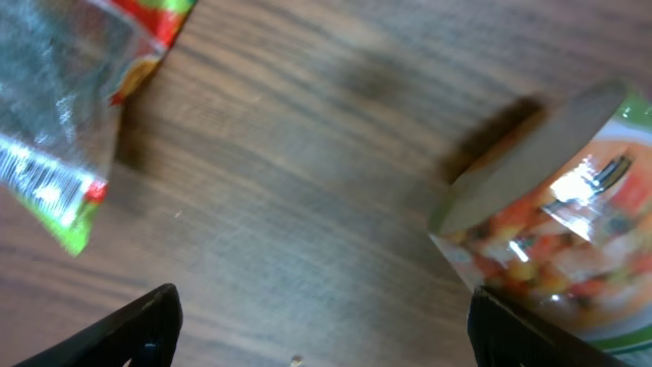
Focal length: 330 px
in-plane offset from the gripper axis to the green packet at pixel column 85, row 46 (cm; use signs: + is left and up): (8.3, 6.7)
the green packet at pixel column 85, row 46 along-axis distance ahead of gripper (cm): 5.0
